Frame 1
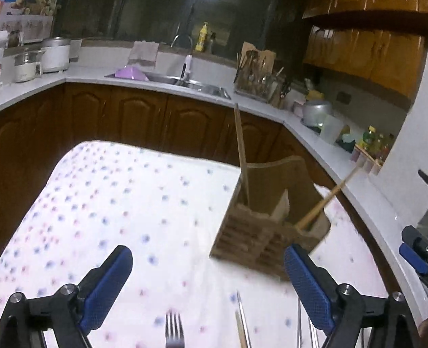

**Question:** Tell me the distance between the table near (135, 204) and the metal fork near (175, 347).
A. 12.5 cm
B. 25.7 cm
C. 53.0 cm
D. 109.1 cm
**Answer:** B. 25.7 cm

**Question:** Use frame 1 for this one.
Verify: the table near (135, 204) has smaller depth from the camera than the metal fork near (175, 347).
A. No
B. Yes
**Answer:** A. No

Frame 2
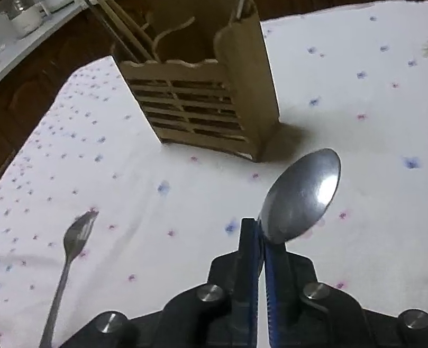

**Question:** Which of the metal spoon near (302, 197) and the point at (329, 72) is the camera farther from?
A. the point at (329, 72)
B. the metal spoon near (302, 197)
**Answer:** A. the point at (329, 72)

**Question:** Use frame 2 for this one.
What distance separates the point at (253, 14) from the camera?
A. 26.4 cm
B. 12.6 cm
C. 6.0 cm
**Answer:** A. 26.4 cm

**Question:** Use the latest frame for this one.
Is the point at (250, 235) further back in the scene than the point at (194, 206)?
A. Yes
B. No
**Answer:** B. No

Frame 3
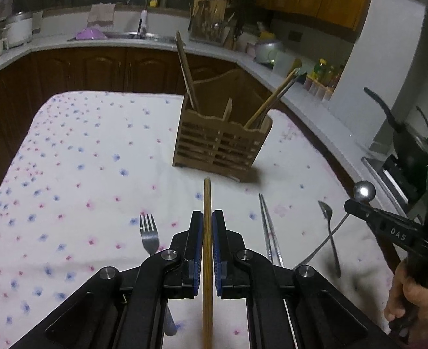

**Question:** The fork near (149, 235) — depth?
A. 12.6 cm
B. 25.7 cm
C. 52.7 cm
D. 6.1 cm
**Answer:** B. 25.7 cm

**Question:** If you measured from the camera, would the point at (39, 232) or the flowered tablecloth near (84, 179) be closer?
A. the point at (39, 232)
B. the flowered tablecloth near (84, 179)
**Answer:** A. the point at (39, 232)

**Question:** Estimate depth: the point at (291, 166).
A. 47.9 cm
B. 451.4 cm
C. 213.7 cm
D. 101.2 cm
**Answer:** A. 47.9 cm

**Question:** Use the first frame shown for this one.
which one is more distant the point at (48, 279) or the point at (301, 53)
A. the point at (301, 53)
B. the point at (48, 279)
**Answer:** A. the point at (301, 53)

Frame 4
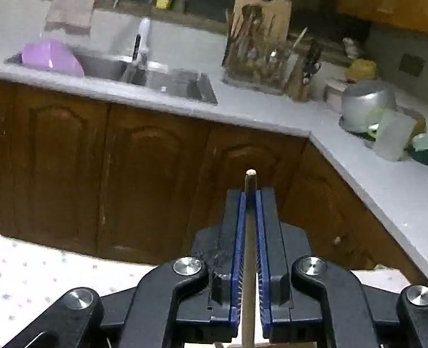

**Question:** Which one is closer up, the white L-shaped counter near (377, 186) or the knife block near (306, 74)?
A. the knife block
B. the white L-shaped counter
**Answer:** B. the white L-shaped counter

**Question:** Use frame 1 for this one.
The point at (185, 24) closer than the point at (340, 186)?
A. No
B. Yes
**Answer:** A. No

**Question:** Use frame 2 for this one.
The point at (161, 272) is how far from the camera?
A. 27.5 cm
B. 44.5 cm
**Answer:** A. 27.5 cm

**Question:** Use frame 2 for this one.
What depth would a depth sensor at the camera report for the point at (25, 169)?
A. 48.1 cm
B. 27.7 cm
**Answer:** A. 48.1 cm

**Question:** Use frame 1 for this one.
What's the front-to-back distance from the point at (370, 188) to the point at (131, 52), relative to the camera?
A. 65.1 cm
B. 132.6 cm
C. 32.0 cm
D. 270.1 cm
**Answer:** A. 65.1 cm

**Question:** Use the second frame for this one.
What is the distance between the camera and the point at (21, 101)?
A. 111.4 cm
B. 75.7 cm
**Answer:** A. 111.4 cm

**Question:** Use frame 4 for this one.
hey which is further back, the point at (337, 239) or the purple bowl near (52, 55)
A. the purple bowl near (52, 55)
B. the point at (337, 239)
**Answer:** A. the purple bowl near (52, 55)

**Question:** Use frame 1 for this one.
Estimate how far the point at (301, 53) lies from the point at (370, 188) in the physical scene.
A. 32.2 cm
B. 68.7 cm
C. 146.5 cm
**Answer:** C. 146.5 cm

